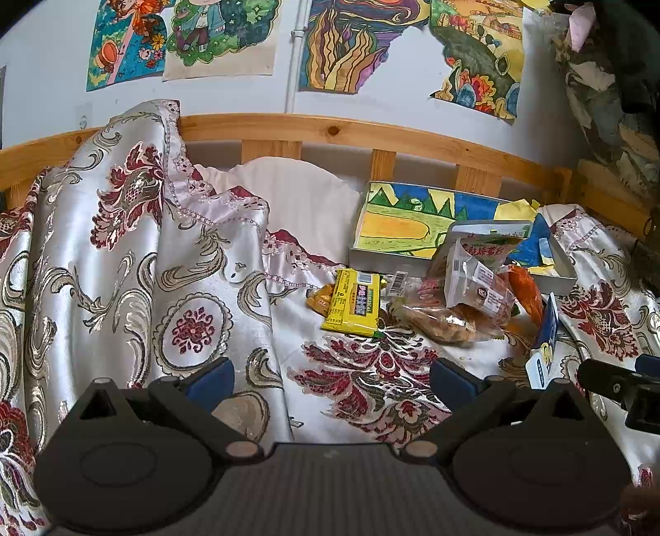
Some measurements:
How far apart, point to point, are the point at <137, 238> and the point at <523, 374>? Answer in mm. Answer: 387 mm.
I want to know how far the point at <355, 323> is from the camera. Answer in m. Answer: 0.298 m.
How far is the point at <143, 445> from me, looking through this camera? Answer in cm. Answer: 5.2 cm.
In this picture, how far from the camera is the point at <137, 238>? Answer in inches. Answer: 8.8 in.
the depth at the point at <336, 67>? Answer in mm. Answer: 524 mm.
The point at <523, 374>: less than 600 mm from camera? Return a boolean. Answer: True
